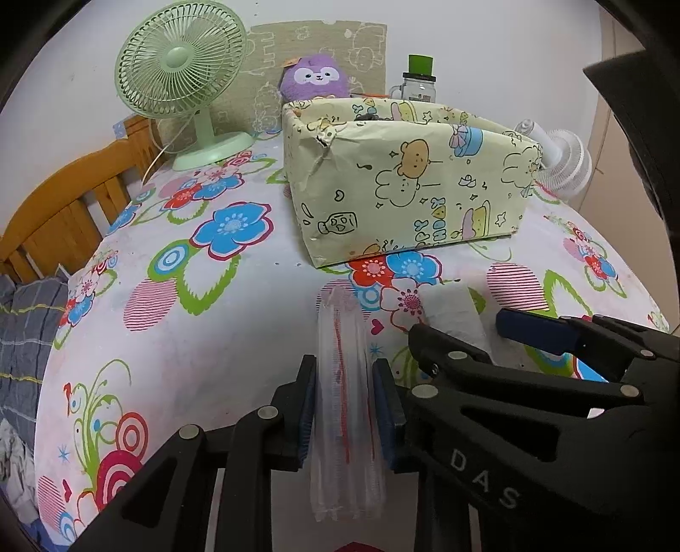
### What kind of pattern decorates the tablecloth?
Colorful flowers, leaves and circles

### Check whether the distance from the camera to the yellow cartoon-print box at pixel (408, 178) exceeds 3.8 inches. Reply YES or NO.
YES.

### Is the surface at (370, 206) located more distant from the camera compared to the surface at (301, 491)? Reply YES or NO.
YES.

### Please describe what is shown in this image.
A black gripper holds a clear plastic packet with a red stripe above a covered table, on which stand a green fan, a pale yellow box, a purple plush toy and other items.

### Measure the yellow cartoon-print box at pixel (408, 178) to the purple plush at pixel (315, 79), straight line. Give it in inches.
17.2

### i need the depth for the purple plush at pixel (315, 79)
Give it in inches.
14.8

